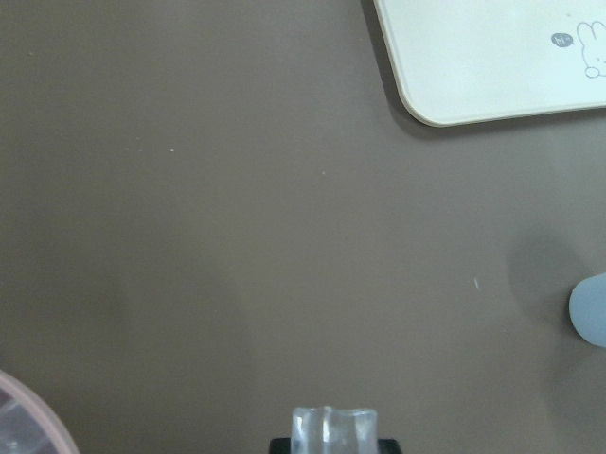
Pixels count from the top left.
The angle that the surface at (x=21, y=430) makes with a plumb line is 50°.
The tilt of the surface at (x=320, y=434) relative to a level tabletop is 63°.
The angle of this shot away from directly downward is 20°.
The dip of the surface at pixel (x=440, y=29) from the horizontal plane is 0°.
